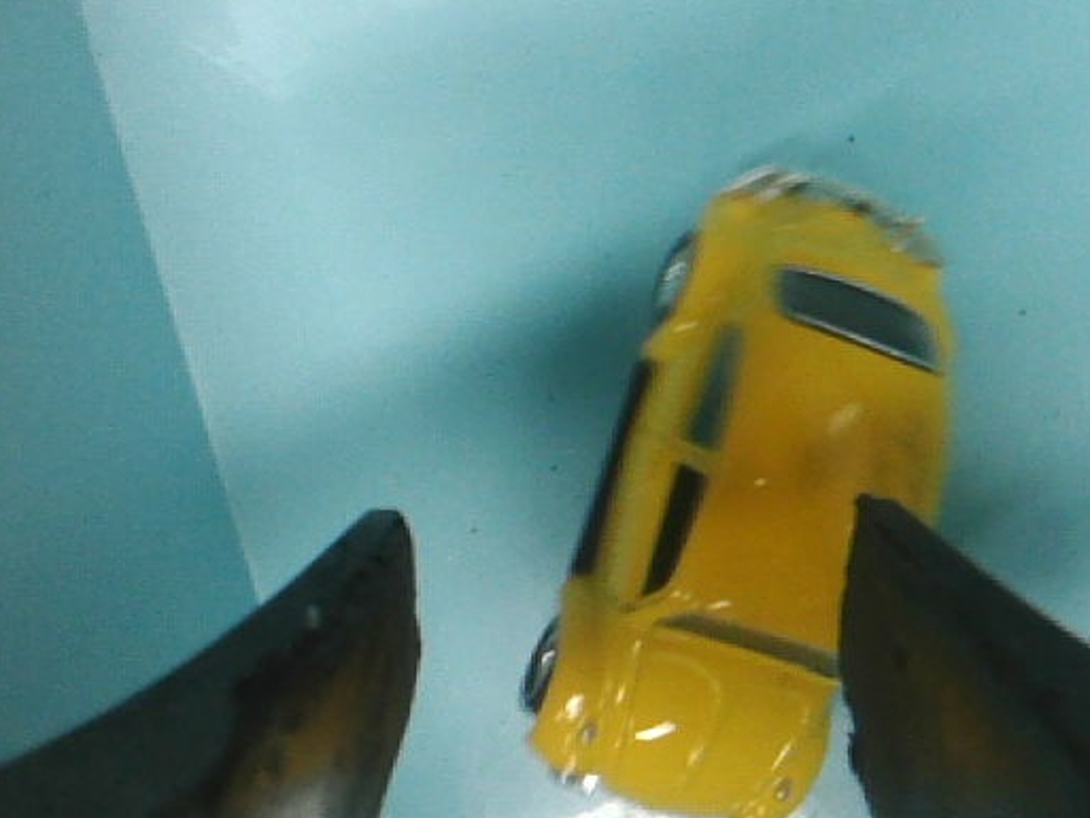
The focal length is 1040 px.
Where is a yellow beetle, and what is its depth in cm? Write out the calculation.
Location: (791, 385)
Opposite edges: (659, 806), (865, 196)
Size in the image = √((865 − 659)² + (806 − 196)²) = 644 px
True size ≈ 9.9 cm
Distance = focal length × true size / size in the image = 1040 × 9.9 / 644 = 16.0 cm
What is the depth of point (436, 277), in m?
0.20
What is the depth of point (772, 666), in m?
0.14
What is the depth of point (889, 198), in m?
0.19
